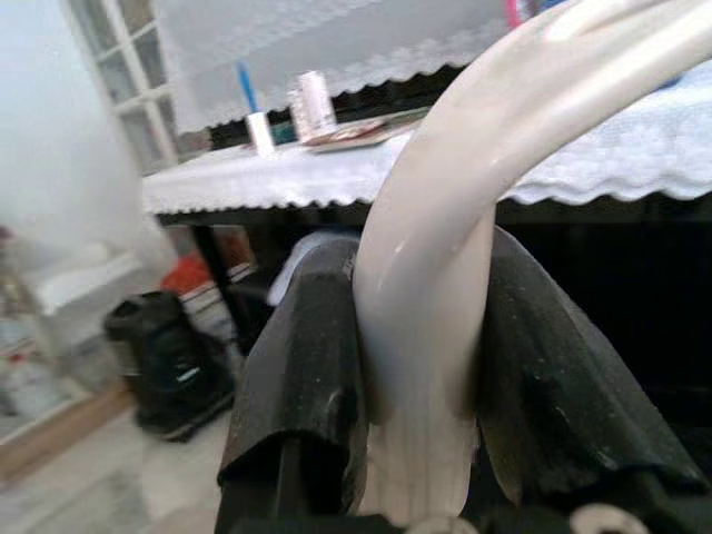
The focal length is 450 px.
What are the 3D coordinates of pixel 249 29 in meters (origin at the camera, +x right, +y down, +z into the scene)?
(-0.287, -0.614, 1.206)

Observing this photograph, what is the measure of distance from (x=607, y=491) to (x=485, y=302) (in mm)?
45

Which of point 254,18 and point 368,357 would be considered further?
point 254,18

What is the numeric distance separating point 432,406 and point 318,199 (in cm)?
85.3

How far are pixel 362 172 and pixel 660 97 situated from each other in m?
0.452

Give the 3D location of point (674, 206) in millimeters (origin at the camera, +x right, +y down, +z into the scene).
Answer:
(382, -64, 544)

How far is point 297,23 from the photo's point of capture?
1117 millimetres

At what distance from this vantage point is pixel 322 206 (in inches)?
35.86

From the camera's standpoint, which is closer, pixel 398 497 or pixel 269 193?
pixel 398 497

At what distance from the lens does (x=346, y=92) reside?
3.694 feet

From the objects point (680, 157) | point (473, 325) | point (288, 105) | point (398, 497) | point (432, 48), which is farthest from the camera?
point (288, 105)

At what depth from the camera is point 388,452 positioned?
0.262 feet

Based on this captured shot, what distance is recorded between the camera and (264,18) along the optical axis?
116.6 centimetres

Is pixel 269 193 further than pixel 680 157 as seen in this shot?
Yes

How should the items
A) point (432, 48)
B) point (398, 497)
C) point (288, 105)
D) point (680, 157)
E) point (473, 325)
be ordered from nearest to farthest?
point (473, 325), point (398, 497), point (680, 157), point (432, 48), point (288, 105)

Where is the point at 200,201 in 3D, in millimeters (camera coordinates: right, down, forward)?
(-408, -150, 1180)

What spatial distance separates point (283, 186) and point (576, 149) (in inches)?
22.84

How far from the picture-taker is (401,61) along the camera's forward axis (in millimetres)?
1019

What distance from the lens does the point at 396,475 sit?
0.272ft

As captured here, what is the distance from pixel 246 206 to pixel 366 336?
1042 millimetres

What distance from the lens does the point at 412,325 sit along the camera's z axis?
6.4cm

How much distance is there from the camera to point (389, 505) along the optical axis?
86 mm

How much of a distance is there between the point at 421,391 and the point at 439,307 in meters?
0.016
